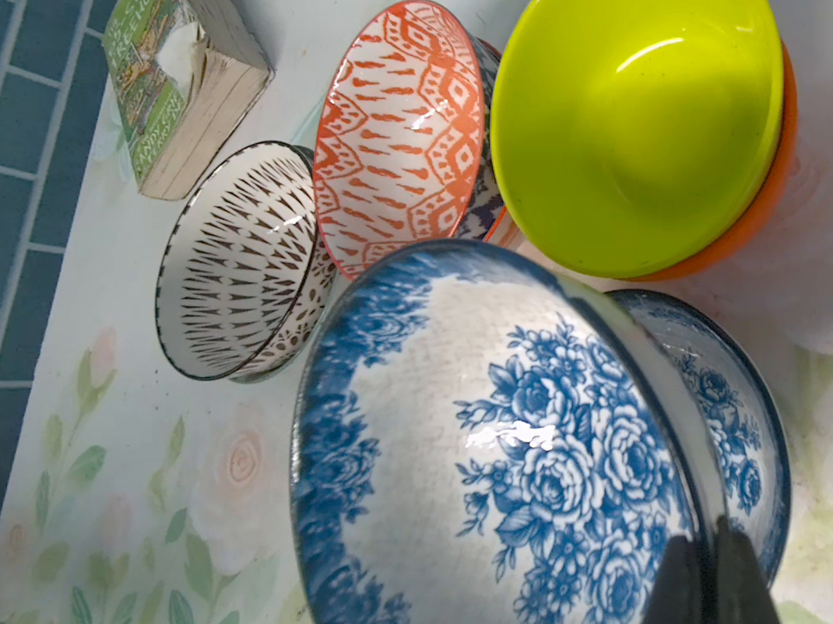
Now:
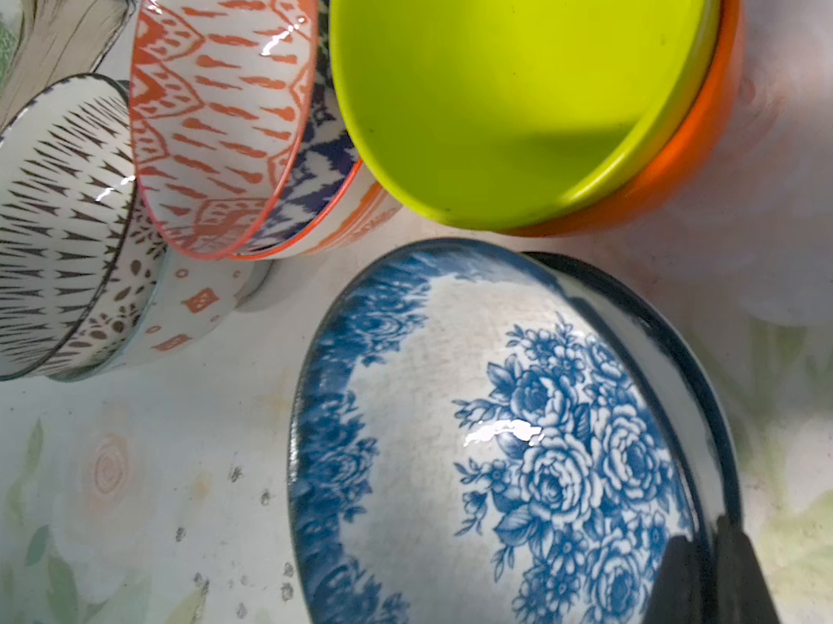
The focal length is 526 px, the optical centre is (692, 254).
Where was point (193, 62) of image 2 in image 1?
[358, 135]
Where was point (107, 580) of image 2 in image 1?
[240, 555]
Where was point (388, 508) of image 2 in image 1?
moved
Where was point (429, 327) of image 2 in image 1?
moved
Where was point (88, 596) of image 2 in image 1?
[222, 569]
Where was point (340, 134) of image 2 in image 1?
[490, 200]
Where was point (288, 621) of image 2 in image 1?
hidden
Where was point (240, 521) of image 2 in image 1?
hidden
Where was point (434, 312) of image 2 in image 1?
moved
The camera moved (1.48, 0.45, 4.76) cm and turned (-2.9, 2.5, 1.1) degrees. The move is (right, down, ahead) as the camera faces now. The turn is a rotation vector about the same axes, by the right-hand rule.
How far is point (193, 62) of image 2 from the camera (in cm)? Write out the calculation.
Match in image 1: (358, 135)
Lens distortion: small, but non-square pixels can throw off triangulation
Depth: about 20.3 cm
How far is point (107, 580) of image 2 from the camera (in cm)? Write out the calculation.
Match in image 1: (240, 555)
Lens distortion: small, but non-square pixels can throw off triangulation
Depth: about 27.8 cm
